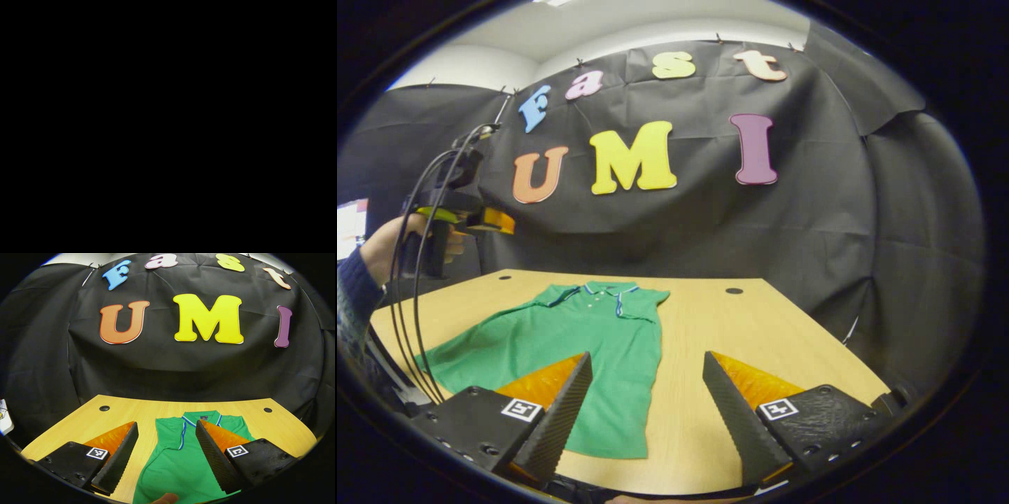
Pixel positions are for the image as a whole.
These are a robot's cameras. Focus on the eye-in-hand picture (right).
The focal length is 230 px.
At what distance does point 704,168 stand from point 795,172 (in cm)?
32.8

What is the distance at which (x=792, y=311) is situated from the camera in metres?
0.483

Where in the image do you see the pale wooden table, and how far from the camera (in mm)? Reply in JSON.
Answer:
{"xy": [757, 350], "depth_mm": 333}

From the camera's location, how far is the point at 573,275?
2.654 ft

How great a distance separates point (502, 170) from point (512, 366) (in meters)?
1.117

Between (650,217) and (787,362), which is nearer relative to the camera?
(787,362)

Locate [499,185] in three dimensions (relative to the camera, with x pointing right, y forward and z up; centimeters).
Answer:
(-86.7, 83.5, 40.3)

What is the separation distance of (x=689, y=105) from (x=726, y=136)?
22.1 cm

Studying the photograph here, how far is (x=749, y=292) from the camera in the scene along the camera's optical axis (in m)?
0.631

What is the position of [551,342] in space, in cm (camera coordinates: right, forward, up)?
(-21.6, 33.3, -18.7)

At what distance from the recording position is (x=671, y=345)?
14.40 inches

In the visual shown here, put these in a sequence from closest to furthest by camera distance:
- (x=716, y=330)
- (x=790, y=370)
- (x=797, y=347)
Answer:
1. (x=790, y=370)
2. (x=797, y=347)
3. (x=716, y=330)

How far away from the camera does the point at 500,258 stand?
0.908 metres

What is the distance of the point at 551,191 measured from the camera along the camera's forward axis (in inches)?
33.00

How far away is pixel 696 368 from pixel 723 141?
30.11 inches

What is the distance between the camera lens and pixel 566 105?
0.793 metres

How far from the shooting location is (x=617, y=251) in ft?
2.804

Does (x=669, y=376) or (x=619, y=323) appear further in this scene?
(x=619, y=323)
